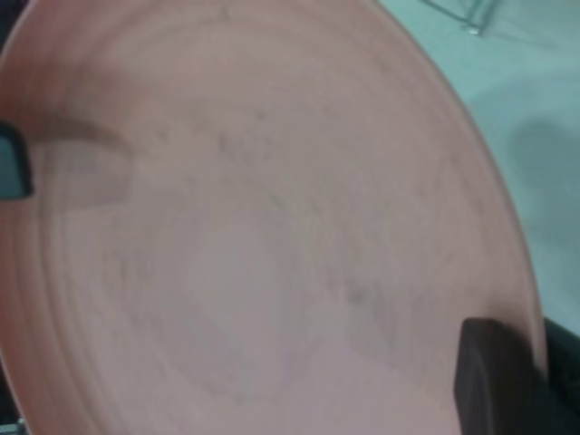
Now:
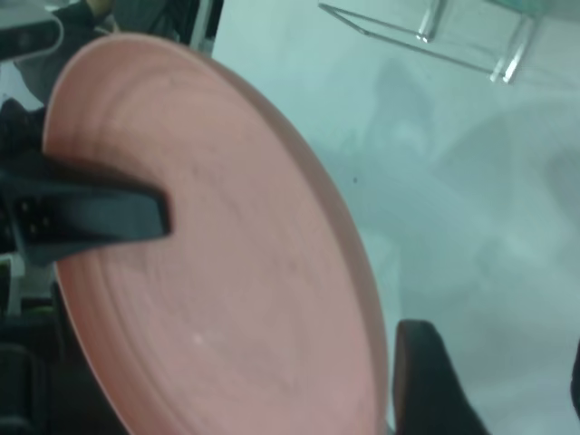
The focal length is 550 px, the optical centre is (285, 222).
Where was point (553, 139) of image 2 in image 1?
[528, 105]
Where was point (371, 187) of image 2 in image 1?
hidden
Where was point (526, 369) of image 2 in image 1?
hidden
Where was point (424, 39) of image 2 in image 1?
out of view
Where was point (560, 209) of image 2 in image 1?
[527, 184]
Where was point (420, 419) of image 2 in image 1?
on the gripper
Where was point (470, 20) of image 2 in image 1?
out of view
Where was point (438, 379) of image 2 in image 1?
on the gripper
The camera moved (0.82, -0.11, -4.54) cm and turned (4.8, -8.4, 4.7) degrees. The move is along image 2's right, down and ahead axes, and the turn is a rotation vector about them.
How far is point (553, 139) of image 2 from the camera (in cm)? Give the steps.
In image 1: (528, 105)
Lens distortion: small
Corrected for the turn = (528, 105) rotated by (-4.8, 8.4, -4.7) degrees = (617, 121)
Parallax in x = 617 - 553 = 64 px
Pixels from centre = 617 - 285 = 332 px
Depth = (focal length · move right - pixels from centre · move ahead) / parallax = (550 · 0.82 - 332 · (-4.54)) / 64 = (451 - (-1507.28)) / 64 = 1958.28 / 64 = 30.6 cm
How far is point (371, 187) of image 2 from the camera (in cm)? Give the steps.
In image 1: hidden, so can't triangulate
Depth ≈ 43.3 cm
